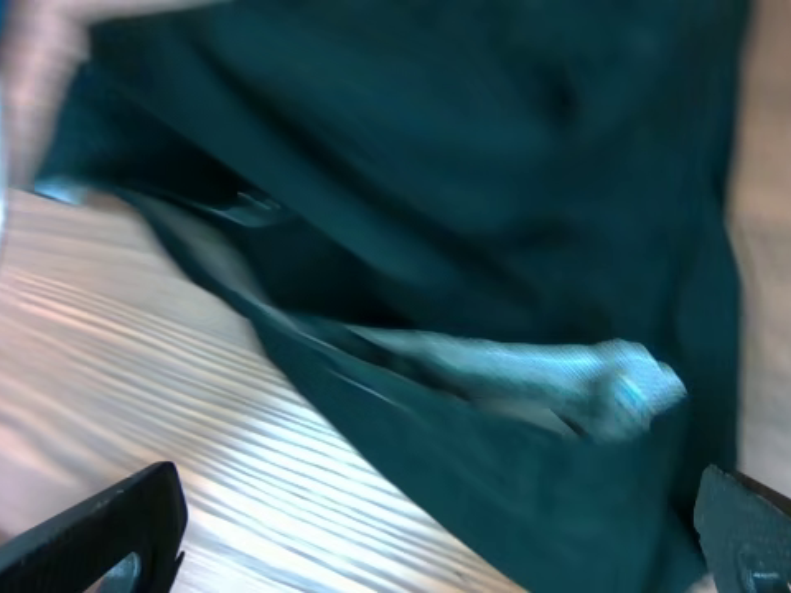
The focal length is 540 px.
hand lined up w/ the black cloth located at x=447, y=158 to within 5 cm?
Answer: yes
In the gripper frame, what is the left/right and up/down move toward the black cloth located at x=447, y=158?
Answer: 0.3 cm left, then 2.4 cm up
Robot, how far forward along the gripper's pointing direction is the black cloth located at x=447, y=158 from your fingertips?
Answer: 18.7 cm
